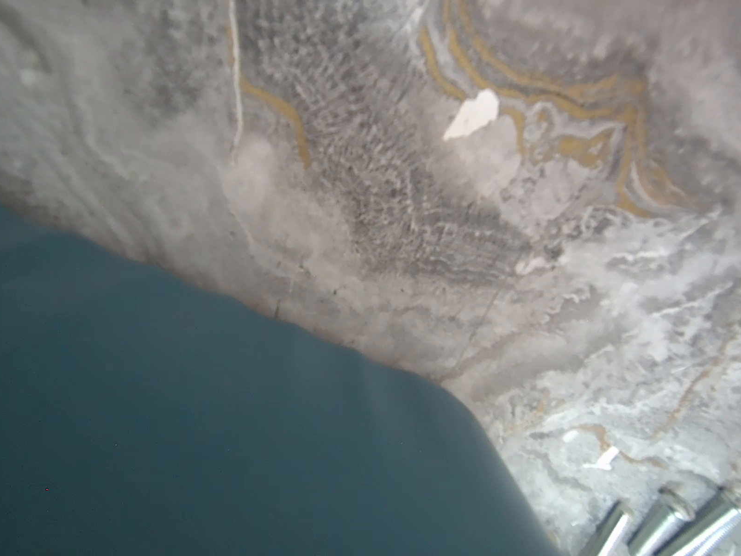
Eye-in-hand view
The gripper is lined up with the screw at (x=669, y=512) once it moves 4.4in to the right and 1.6in down.
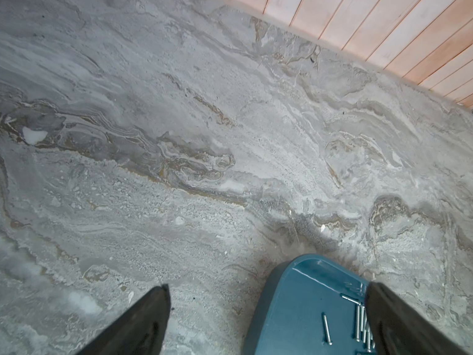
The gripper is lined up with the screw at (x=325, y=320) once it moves 3.2in to the right and 8.5in down.
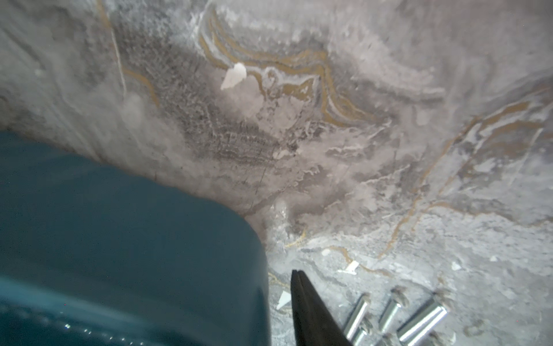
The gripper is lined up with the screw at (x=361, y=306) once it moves 2.4in to the right and 1.7in down.
